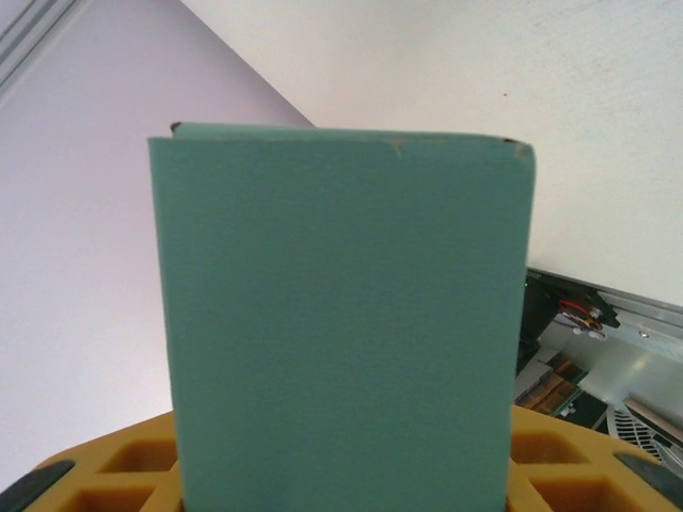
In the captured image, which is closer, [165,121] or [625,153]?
[625,153]

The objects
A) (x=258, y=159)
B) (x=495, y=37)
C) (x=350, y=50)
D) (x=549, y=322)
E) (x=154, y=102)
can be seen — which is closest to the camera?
(x=258, y=159)

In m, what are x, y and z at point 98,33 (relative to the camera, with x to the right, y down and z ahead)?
(-0.356, -0.323, 0.600)

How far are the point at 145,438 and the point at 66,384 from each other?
0.74 meters

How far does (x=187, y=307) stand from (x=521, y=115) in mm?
291

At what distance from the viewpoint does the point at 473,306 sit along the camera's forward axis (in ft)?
0.17

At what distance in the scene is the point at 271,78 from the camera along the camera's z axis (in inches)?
25.48

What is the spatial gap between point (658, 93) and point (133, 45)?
2.189 feet

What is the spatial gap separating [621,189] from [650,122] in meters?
0.07

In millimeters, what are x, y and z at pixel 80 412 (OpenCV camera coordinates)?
(-432, 258, 677)

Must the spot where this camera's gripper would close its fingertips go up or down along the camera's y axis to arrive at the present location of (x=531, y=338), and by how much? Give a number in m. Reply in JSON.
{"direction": "down", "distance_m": 0.069}

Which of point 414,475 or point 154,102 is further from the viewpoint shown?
point 154,102

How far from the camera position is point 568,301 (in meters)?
0.51

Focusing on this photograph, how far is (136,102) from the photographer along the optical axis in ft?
2.07

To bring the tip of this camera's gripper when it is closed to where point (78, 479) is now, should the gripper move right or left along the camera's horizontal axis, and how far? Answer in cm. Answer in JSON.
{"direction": "left", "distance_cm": 3.9}

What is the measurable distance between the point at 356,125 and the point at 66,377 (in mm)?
600

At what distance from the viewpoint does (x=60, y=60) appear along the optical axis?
1.938 feet

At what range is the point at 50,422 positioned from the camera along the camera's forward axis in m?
0.66

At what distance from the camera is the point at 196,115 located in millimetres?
659

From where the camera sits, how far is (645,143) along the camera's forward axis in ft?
0.74

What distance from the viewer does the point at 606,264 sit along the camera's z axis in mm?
377

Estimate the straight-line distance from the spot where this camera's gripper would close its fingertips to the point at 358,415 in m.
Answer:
0.04

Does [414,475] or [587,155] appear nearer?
[414,475]

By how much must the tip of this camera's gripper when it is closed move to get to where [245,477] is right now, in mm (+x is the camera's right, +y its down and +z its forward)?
(-14, -7, -39)

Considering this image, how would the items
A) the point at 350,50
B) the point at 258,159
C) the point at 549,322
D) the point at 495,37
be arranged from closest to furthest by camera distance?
the point at 258,159
the point at 495,37
the point at 350,50
the point at 549,322

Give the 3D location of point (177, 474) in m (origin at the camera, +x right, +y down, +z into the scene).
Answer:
(-0.024, 0.032, 0.060)

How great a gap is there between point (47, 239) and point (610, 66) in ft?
2.35
